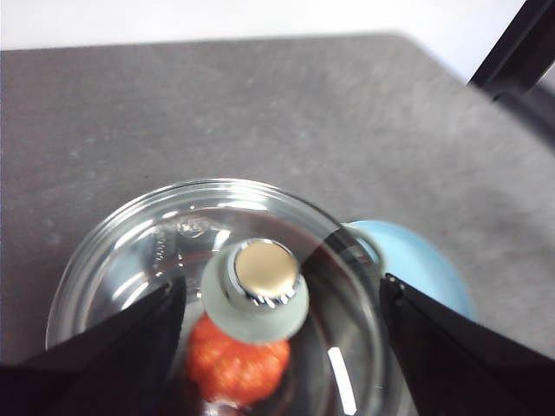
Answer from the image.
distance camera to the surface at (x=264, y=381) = 27.4 cm
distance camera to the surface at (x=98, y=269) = 27.8 cm
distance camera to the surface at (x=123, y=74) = 61.4 cm
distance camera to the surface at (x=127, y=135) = 53.6 cm
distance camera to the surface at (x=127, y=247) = 29.9 cm
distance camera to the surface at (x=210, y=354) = 27.5 cm
